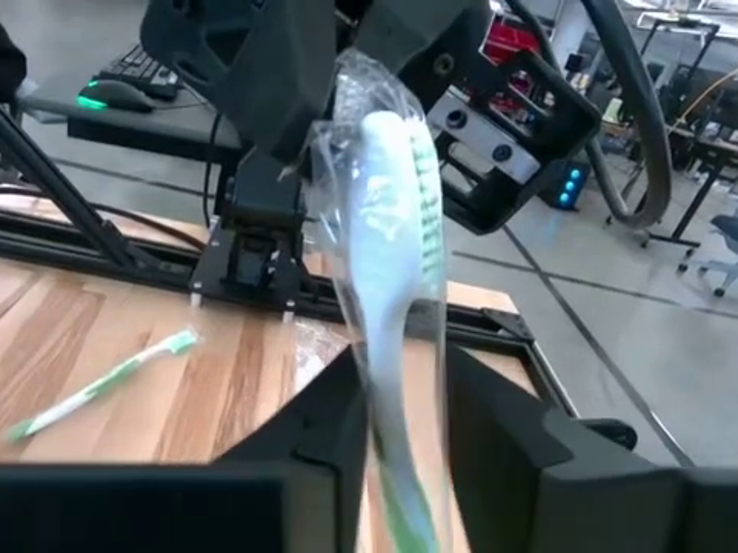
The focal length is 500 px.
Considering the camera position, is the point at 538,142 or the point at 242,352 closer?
the point at 538,142

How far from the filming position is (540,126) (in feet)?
0.542

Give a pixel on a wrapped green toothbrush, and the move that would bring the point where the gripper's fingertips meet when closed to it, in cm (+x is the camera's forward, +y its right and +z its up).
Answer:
(392, 231), offset (-1.5, -0.3, 2.8)

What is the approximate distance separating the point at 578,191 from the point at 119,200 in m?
4.202

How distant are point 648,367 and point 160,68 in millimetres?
2748

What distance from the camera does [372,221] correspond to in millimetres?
94

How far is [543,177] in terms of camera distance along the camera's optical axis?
172 mm

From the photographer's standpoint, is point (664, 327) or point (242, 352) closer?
point (242, 352)

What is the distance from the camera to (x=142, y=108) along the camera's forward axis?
0.890 meters

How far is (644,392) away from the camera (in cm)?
251.4

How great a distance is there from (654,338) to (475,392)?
3.500 metres

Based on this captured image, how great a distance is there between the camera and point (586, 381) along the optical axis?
2438 mm

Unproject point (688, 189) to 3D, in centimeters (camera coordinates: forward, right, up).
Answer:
(539.9, 340.9, 92.8)

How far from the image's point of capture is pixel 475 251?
350.2 cm

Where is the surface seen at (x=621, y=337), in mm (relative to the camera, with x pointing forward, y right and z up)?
(2967, 1488, -358)

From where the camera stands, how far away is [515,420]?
0.071 metres

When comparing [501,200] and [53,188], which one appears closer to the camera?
[501,200]

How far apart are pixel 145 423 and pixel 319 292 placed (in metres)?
0.272
